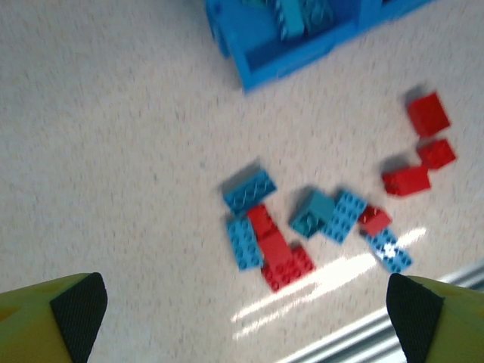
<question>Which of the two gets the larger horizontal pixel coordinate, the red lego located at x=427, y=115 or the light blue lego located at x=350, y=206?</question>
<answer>the red lego</answer>
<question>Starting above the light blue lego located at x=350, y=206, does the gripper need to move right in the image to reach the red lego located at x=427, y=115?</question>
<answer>yes</answer>
